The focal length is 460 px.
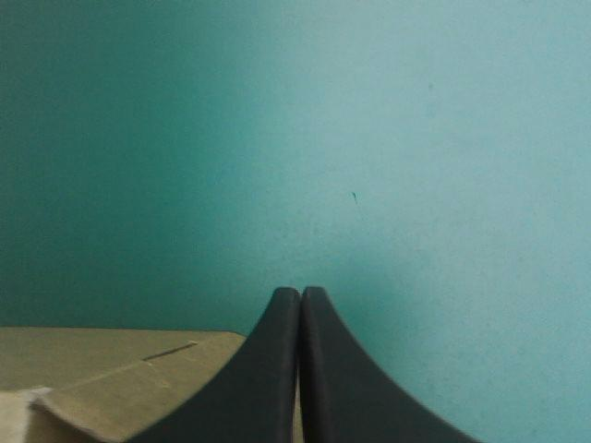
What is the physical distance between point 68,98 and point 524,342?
35.1 cm

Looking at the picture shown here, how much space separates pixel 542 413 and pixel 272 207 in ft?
0.66

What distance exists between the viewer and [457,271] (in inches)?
11.21

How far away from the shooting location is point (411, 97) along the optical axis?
0.31 metres

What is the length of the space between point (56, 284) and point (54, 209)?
53 mm

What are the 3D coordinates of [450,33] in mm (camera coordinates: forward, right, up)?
(313, 106, 113)

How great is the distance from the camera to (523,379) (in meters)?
0.27

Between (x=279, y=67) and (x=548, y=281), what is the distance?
222 millimetres

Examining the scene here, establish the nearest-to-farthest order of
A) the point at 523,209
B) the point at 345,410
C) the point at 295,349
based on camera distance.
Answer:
the point at 345,410, the point at 295,349, the point at 523,209

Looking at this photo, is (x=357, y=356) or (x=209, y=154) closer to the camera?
(x=357, y=356)

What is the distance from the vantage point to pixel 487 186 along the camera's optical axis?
0.29 metres

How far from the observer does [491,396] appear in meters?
0.27

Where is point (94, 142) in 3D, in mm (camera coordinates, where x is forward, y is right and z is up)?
(333, -145, 42)

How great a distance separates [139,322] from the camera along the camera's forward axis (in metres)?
0.31

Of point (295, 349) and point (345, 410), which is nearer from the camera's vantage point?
point (345, 410)

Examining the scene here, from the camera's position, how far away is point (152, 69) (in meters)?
0.34

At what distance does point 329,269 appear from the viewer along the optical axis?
0.969 ft

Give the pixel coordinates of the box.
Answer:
(112, 370)
